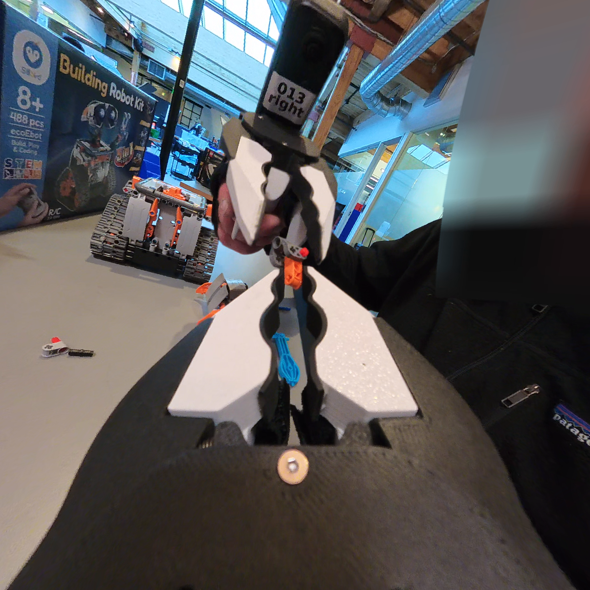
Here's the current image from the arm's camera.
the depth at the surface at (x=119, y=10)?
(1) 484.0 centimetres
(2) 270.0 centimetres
(1) 484.0 centimetres

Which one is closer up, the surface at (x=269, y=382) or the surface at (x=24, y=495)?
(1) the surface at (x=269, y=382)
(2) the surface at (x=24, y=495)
(1) the surface at (x=269, y=382)

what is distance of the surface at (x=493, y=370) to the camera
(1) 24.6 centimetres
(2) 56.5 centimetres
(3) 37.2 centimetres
(1) 24.6 centimetres

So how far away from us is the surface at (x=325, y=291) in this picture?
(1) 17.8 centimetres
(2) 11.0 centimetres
(2) 11.0 centimetres

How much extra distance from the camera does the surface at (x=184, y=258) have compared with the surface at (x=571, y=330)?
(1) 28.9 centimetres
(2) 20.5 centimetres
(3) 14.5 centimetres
(3) 14.5 centimetres

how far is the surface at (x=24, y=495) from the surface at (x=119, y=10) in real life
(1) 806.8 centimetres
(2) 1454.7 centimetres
(1) 806.8 centimetres

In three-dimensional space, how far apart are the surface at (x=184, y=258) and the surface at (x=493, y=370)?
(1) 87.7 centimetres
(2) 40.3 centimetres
(2) 40.3 centimetres

